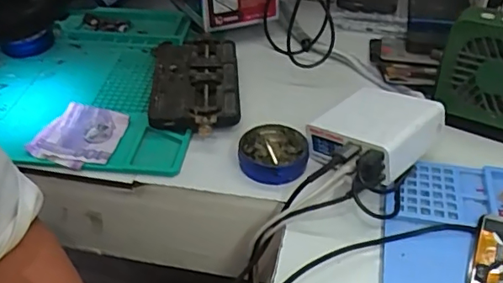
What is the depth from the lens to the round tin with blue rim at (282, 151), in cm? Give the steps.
Opposite edges: (237, 154), (309, 154)
Real size across the view: about 6.4 cm
Apparent size = 309 - 237 = 72 px
Focal length: about 540 px
Depth = focal length * real size / apparent size = 540 * 6.4 / 72 = 48.0 cm
